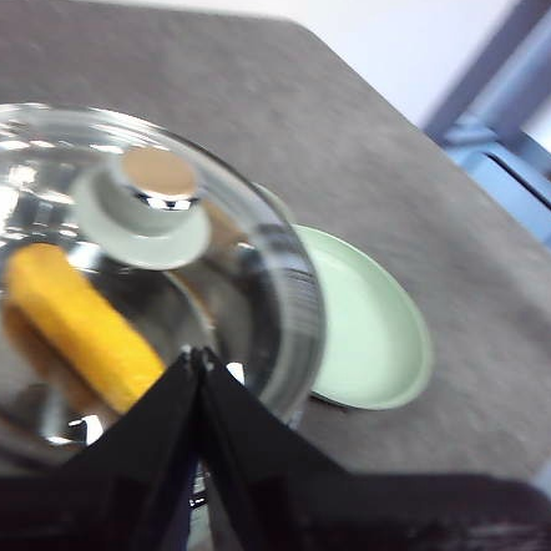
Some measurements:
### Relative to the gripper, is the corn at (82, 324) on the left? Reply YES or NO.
YES

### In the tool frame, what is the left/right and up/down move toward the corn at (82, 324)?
5.9 centimeters left and 6.6 centimeters down

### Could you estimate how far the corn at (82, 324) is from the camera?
29.2 centimeters

